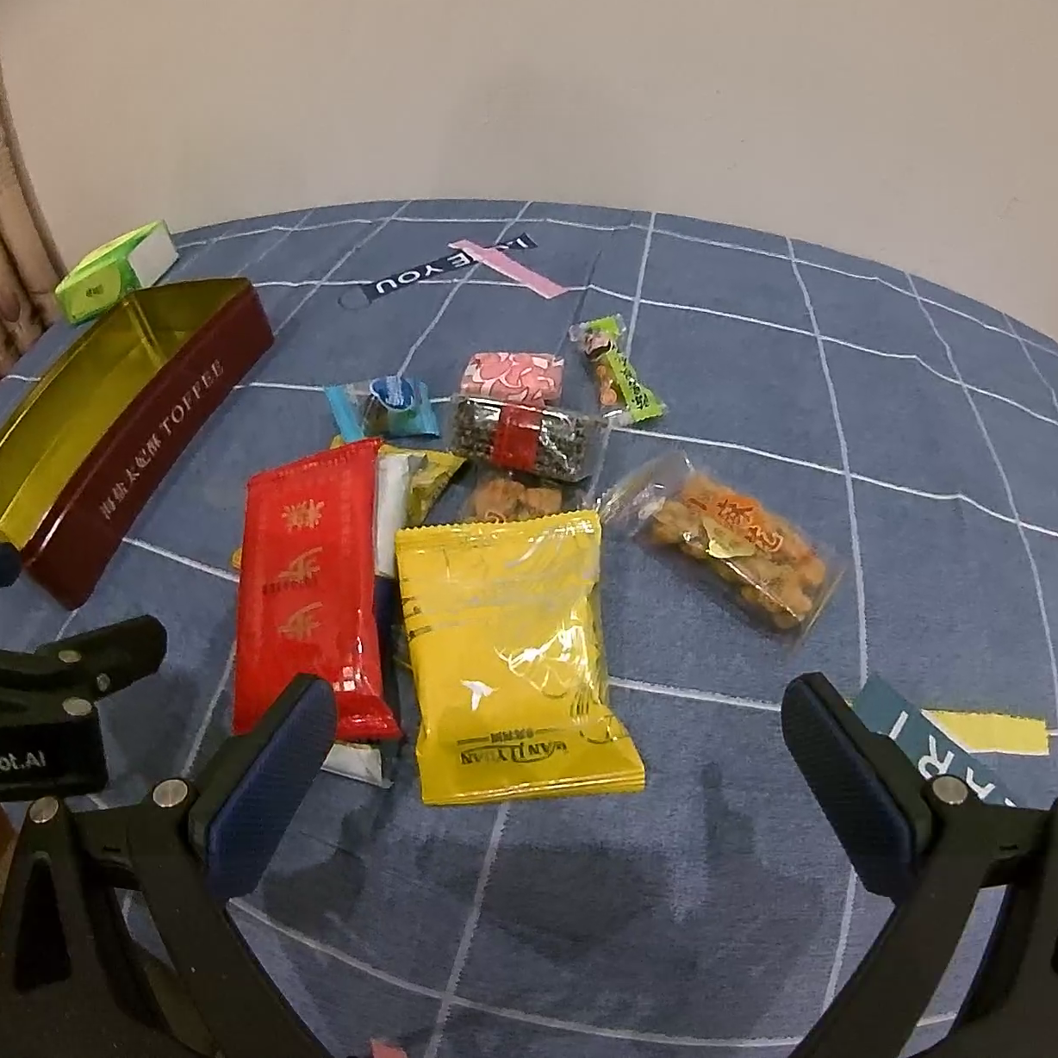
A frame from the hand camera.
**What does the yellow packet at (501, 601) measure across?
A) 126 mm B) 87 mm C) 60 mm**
C) 60 mm

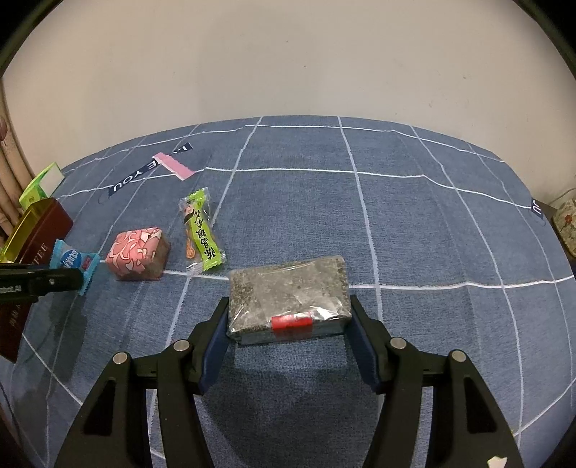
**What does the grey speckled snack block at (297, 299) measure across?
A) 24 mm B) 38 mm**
B) 38 mm

